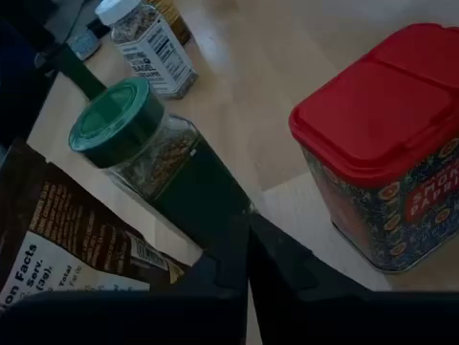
If this photo were printed and then turned round through a full circle, which side would the white-lidded jar located at (145,41) be on, right or left?
1: right 2: left
2

If the green-lidded jar located at (142,143) swapped spots with whatever lies at the centre of the frame, would the centre item head left or right?
1: left 2: right
1

Which of the green-lidded jar located at (142,143) or the white-lidded jar located at (145,41) could a straight wire from the camera reach only using the longer length?
1: the green-lidded jar 2: the white-lidded jar
2

First claim: the green-lidded jar located at (142,143) is nearer the camera than the white-lidded jar located at (145,41). Second claim: the white-lidded jar located at (145,41) is nearer the camera than the green-lidded jar located at (142,143). Which is true, the first claim or the second claim?
1: the first claim 2: the second claim
1

